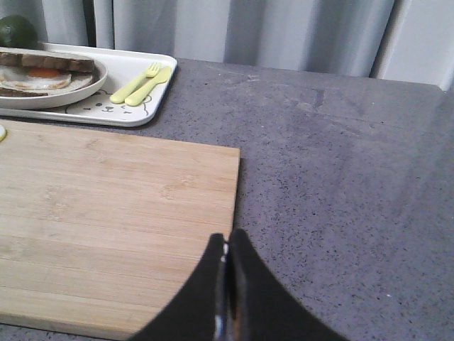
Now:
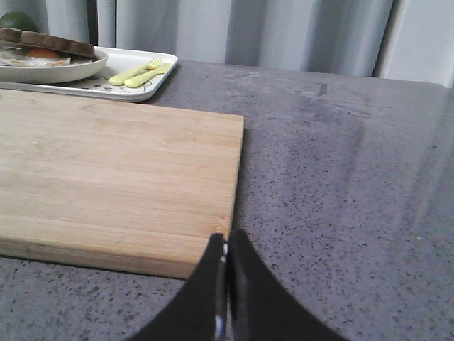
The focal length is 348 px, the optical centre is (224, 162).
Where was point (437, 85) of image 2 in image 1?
[433, 87]
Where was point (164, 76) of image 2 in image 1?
[164, 88]
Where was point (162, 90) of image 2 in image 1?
[162, 107]
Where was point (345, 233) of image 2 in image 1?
[324, 292]
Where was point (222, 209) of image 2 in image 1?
hidden
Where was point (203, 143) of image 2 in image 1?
[200, 190]
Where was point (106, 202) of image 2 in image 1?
[115, 272]
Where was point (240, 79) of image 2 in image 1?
[238, 87]
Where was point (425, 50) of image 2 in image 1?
[424, 53]
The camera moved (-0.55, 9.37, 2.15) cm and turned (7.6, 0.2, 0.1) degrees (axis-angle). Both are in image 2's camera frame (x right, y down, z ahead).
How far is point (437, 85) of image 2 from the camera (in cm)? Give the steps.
Same point in image 1: (433, 87)
Lens distortion: small
With the camera's turn undone = (433, 87) rotated by (-7.6, -0.2, -0.1) degrees = (427, 134)
Disparity in y = 134 - 85 = 49 px
Pixels from centre = 134 - 162 = -28 px
Depth = (focal length * move down - pixels from centre * move ahead) / disparity = (348 * 9.37 - (-28) * 2.15) / 49 = (3260.76 - (-60.2)) / 49 = 3320.96 / 49 = 67.8 cm
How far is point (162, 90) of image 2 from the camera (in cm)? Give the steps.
Same point in image 1: (162, 107)
Lens distortion: small
With the camera's turn undone = (162, 107) rotated by (-7.6, -0.2, -0.1) degrees = (161, 154)
Disparity in y = 154 - 90 = 64 px
Pixels from centre = 154 - 162 = -8 px
Depth = (focal length * move down - pixels from centre * move ahead) / disparity = (348 * 9.37 - (-8) * 2.15) / 64 = (3260.76 - (-17.2)) / 64 = 3277.96 / 64 = 51.2 cm
